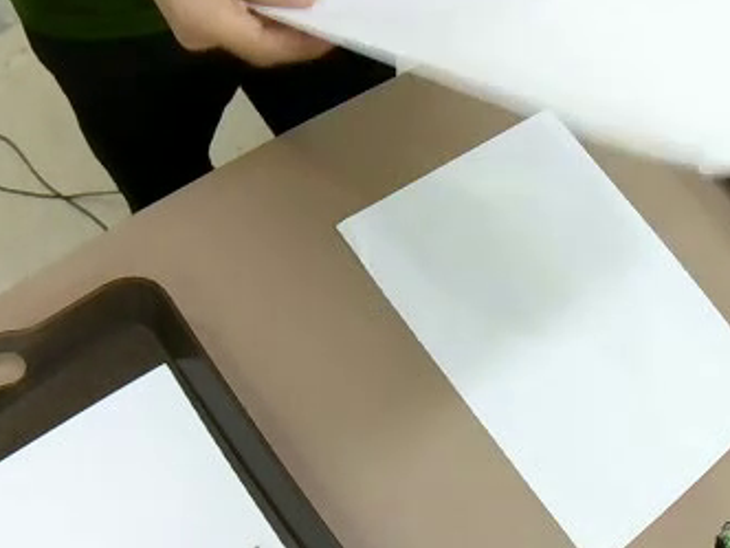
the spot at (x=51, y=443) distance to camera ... 470 mm
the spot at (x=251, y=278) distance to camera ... 537 mm
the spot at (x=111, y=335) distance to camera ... 501 mm
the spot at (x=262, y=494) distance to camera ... 471 mm
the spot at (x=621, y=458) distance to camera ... 515 mm
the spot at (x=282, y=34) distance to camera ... 391 mm
